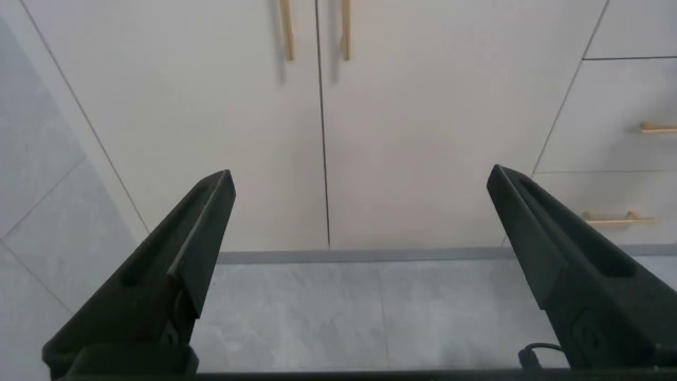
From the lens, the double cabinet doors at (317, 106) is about 57 cm away.
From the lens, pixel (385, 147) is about 63 cm away.
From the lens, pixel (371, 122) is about 59 cm away.
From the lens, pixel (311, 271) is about 90 cm away.
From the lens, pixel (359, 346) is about 76 cm away.
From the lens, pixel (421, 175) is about 68 cm away.
